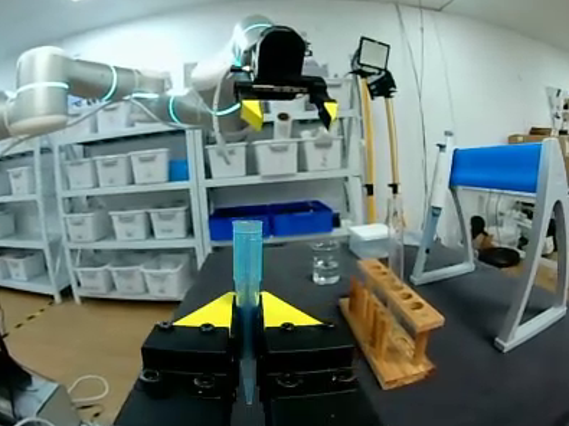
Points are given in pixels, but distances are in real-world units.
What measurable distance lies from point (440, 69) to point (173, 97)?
2.91 meters

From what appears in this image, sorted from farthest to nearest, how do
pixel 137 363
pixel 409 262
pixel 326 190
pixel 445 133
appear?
1. pixel 326 190
2. pixel 137 363
3. pixel 409 262
4. pixel 445 133

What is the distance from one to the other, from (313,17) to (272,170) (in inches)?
63.71

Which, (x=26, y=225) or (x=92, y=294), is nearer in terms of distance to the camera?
(x=92, y=294)

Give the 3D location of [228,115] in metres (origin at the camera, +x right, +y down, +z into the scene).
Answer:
(-0.107, -0.187, 0.558)

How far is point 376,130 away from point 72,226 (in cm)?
268.0

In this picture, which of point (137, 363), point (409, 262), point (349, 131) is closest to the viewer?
point (409, 262)

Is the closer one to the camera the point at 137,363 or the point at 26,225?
the point at 137,363

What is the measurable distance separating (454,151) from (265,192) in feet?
7.04

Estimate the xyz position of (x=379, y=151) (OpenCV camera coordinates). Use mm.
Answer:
(848, -524, 2562)

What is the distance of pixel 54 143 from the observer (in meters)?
1.89

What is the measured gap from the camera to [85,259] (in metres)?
2.30

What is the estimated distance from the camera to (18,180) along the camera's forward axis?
1845 millimetres

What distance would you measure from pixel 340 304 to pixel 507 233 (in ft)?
9.15

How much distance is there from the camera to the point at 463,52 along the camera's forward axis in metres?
2.57

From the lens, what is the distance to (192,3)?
7.407ft

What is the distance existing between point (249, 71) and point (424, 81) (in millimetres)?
2800

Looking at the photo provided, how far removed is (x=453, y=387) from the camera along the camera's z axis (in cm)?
26.8

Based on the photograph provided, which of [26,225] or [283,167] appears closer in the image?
[283,167]

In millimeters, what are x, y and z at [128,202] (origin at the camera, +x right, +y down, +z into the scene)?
(-1386, -79, 2472)

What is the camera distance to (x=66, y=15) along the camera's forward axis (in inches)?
72.32

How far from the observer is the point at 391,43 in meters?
2.50

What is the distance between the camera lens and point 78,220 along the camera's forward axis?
1967 mm
